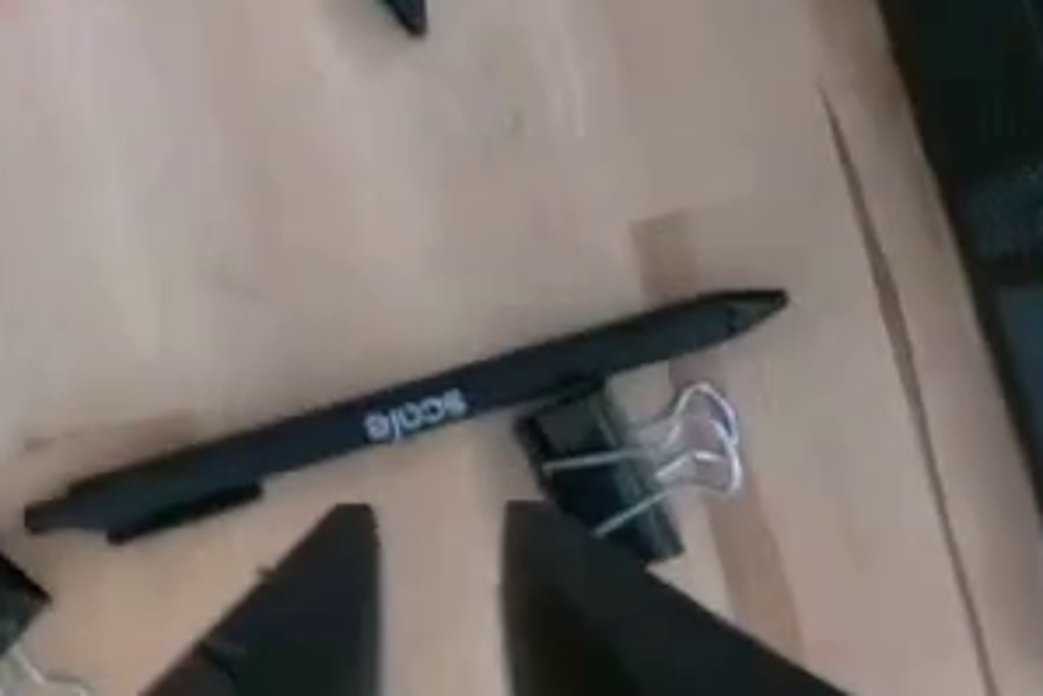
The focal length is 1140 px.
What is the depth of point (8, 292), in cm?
20.9
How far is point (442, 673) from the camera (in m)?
0.21
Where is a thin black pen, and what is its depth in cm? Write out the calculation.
Position in the image: (414, 421)
Endpoints: (37, 531), (781, 294)
Apparent span = sqrt((781 - 37)^2 + (531 - 294)^2) = 781 px
Real span ≈ 14.2 cm
Depth = focal length * real span / apparent span = 1140 * 14.2 / 781 = 20.7 cm
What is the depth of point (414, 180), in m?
0.21
